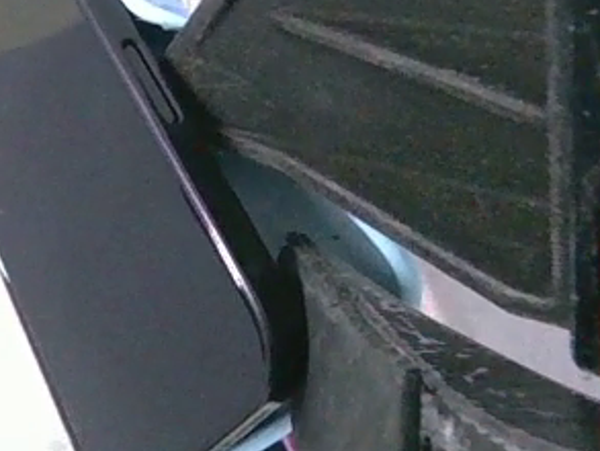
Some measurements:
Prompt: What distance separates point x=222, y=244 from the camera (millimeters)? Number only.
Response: 133

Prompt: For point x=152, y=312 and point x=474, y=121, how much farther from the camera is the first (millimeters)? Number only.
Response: 38

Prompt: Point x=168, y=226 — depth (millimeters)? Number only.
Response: 140

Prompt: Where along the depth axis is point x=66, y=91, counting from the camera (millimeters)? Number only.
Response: 149

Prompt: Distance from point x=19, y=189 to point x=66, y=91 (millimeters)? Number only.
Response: 23

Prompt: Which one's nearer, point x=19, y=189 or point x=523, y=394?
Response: point x=523, y=394

